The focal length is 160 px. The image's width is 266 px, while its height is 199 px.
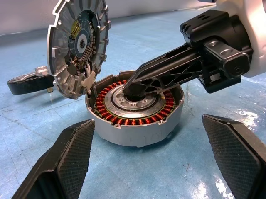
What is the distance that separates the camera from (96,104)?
6.25 inches

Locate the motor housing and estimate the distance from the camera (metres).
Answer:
[137,124], 0.138 metres

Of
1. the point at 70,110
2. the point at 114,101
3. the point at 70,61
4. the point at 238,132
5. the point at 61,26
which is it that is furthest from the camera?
the point at 70,110

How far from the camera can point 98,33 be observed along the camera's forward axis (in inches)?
5.91

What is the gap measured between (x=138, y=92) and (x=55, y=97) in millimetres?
128

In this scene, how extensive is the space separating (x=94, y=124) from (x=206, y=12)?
0.128 meters

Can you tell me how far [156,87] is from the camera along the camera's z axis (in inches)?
5.72

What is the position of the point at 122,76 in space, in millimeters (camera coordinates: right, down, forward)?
(-13, -32, 192)

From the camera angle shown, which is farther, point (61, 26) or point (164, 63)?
point (164, 63)

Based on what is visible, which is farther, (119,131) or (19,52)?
(19,52)

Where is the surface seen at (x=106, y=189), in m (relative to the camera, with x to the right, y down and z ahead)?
(-0.021, 0.064, 0.121)

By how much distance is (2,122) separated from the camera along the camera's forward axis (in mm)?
179

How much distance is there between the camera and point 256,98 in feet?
0.723

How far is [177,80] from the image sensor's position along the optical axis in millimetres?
141

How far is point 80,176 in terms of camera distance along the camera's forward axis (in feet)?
0.259

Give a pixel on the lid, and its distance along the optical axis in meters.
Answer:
(79, 46), 0.131 meters

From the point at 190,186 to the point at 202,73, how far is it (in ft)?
0.298

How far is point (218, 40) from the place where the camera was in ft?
0.392

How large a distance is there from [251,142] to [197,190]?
76 millimetres
